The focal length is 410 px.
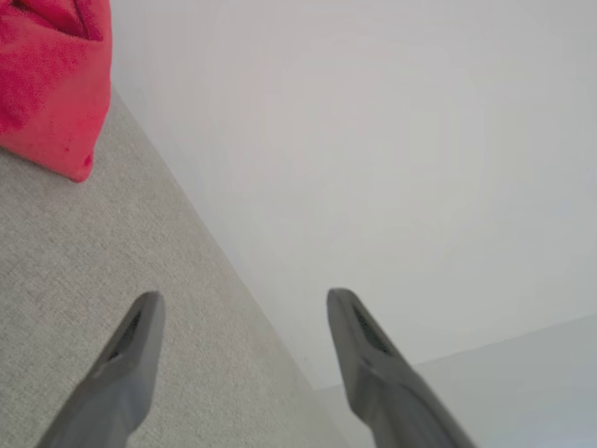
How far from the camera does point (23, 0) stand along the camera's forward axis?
0.181 metres

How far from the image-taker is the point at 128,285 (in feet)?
0.832

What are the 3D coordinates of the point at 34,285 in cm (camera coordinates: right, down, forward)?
(-12.8, 3.0, 18.6)

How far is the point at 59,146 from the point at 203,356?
182mm

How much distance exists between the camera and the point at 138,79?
18.89 inches

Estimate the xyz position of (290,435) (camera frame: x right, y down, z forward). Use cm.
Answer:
(-0.8, 21.3, 41.0)

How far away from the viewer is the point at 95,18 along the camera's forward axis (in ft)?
0.659

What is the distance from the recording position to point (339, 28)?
18.92 inches

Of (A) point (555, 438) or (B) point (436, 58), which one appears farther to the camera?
(A) point (555, 438)

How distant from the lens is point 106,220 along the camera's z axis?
260mm

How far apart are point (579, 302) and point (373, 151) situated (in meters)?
0.492

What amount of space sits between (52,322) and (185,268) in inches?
6.05

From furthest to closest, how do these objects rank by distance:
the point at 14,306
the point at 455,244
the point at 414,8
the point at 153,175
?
the point at 455,244, the point at 414,8, the point at 153,175, the point at 14,306

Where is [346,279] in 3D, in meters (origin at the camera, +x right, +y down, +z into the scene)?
(0.075, 0.090, 0.685)

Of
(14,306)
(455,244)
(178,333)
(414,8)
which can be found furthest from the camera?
(455,244)

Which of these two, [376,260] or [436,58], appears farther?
[376,260]

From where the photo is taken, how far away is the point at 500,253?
68.8 centimetres

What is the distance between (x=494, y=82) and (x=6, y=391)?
570 millimetres

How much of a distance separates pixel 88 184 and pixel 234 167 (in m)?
0.306

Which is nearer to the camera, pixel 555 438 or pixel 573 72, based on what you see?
pixel 573 72

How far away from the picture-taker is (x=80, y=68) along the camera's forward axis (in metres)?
0.186

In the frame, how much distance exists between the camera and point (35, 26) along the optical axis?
178mm

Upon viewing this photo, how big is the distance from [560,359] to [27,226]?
3.006 feet
